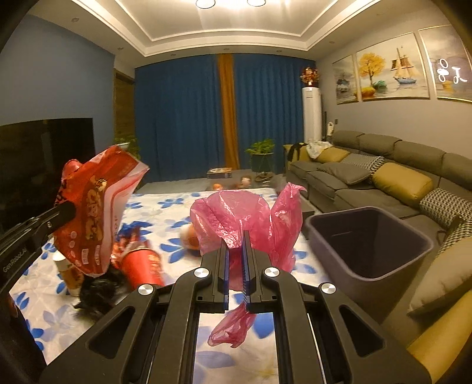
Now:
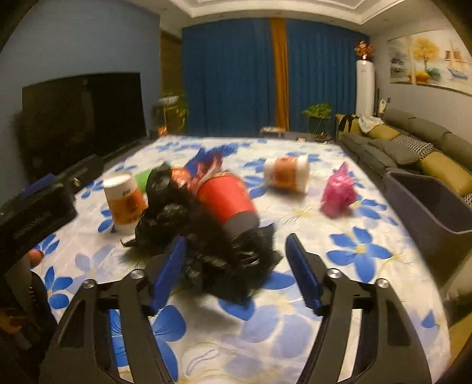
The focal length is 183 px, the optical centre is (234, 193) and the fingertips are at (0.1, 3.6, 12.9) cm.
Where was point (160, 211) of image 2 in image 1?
[91, 284]
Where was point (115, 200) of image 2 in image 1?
[63, 271]
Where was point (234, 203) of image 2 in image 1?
[144, 277]
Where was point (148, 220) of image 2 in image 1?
[84, 290]
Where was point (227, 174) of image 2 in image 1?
[143, 247]
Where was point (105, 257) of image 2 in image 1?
[63, 314]
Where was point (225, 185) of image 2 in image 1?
[139, 259]
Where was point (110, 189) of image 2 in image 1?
[57, 262]
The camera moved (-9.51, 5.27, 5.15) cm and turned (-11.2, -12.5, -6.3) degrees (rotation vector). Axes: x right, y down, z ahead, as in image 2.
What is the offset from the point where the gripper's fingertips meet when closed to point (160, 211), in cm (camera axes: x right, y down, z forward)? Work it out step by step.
Match in image 1: (91, 284)
Lens distortion: too large to triangulate
Estimated depth ≈ 19.6 cm
Right of the camera ≈ -8.4 cm
Down from the camera ≈ 2.1 cm
From the fingertips = (right, down, depth) − fingertips = (-8.4, 2.1, 19.6) − (0.1, 3.6, 12.9) = (-8.5, -1.5, 6.7) cm
Would the fingertips close on that exact spot? no
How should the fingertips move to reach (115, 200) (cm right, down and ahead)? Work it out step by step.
Match in image 1: (63, 271)
Lens distortion: too large to triangulate
Estimated depth ≈ 23.6 cm
Right of the camera ≈ -18.2 cm
Down from the camera ≈ 1.0 cm
From the fingertips = (right, down, depth) − fingertips = (-18.2, 1.0, 23.6) − (0.1, 3.6, 12.9) = (-18.3, -2.6, 10.7) cm
Would the fingertips close on that exact spot? no
